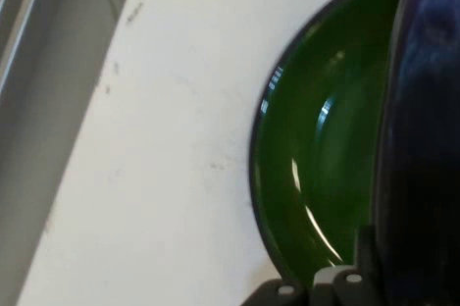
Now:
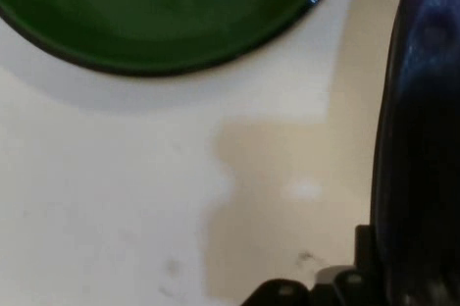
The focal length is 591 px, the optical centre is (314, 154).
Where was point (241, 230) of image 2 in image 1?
out of view
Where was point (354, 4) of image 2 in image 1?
out of view
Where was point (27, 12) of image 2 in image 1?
hidden
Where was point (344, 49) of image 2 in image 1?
out of view
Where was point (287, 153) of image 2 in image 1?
out of view
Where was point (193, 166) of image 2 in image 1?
out of view
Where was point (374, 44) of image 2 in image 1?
out of view
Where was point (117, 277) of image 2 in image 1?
out of view
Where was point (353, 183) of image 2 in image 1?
out of view
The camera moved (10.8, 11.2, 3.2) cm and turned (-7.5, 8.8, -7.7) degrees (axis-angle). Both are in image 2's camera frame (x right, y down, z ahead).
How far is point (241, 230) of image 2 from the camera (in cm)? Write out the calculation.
Match in image 1: out of view, so can't triangulate
Depth by eye ~ 31.6 cm
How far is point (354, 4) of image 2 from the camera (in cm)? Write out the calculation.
Match in image 1: out of view, so can't triangulate
Depth by eye ~ 31.0 cm
